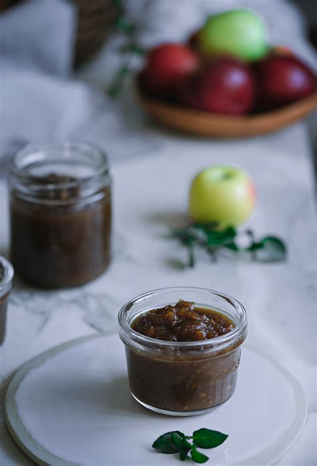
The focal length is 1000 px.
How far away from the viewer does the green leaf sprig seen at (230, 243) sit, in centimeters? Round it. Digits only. 81
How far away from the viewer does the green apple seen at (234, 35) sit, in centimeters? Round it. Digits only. 107
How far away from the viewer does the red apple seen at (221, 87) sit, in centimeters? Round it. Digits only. 99
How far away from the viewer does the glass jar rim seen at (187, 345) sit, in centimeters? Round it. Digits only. 61
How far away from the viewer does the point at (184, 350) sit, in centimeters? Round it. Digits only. 61
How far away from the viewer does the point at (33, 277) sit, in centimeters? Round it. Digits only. 76
